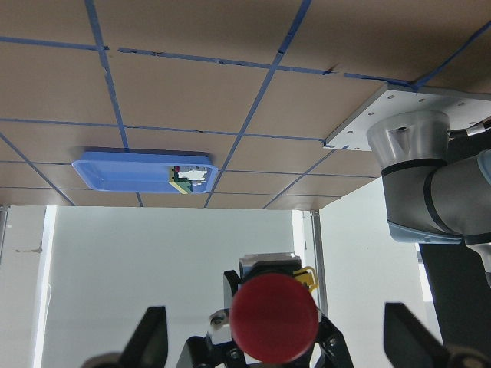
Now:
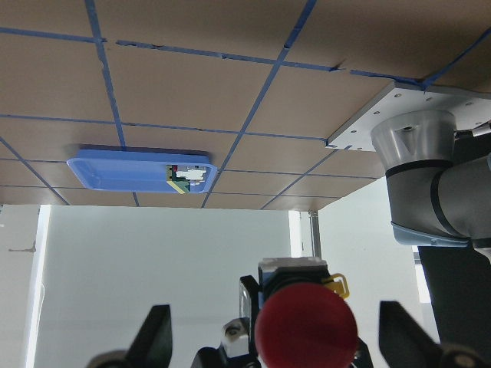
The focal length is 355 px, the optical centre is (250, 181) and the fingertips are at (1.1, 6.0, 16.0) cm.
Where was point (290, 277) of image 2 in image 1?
[264, 270]
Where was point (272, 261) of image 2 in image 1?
[253, 257]
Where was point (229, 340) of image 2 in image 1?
[214, 329]
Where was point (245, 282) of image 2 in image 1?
[227, 276]
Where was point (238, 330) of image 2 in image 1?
[222, 319]
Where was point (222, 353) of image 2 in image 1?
[208, 340]
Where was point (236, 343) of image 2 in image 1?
[220, 331]
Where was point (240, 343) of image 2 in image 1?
[223, 331]
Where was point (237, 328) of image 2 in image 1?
[221, 318]
